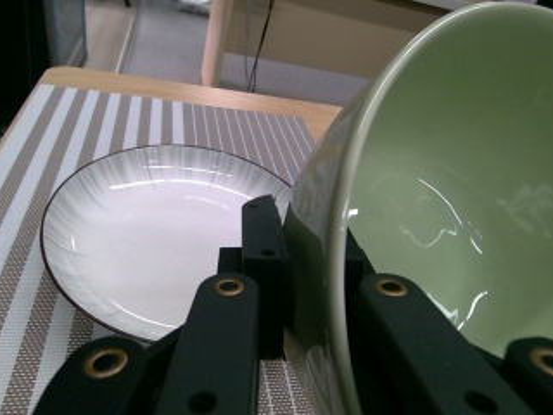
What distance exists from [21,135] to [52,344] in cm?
20.8

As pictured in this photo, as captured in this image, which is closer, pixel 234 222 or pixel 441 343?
pixel 441 343

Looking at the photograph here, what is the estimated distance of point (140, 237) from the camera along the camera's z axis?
0.253 metres

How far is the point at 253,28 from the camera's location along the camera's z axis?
4.910 ft

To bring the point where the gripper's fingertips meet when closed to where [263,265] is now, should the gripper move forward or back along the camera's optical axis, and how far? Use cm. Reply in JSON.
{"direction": "back", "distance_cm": 3.7}

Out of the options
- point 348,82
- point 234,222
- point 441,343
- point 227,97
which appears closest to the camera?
point 441,343

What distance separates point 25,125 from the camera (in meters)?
0.320

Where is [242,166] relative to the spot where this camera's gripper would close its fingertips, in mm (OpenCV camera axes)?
(-32, -40, 197)

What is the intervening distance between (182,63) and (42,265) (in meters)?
2.230

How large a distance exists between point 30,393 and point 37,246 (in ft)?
0.313

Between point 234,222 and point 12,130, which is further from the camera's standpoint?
point 12,130

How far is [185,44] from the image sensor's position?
246.5 centimetres

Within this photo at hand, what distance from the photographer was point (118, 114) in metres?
0.372

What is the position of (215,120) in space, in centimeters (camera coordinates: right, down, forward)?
(-6.9, -9.8, 41.5)

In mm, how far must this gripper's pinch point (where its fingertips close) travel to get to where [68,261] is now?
159

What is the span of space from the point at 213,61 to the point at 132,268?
162.3 cm

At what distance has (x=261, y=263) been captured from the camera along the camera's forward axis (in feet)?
0.249

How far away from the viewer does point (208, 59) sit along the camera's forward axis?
1.864m

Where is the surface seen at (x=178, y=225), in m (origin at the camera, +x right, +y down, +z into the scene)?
(-0.072, 0.013, 0.271)

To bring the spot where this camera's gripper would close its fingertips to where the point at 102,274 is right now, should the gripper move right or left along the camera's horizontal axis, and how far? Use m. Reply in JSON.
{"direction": "left", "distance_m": 0.108}

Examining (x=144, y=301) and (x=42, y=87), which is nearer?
(x=144, y=301)

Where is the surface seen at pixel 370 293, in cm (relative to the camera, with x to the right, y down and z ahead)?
(1.7, 1.6, 6.9)

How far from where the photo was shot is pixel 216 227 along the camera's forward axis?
281mm

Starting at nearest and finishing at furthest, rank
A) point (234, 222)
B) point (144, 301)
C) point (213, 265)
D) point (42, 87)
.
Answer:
point (144, 301) → point (213, 265) → point (234, 222) → point (42, 87)

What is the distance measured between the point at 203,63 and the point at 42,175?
6.576 feet

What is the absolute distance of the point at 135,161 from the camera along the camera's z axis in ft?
0.934

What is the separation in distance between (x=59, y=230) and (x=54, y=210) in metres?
0.014
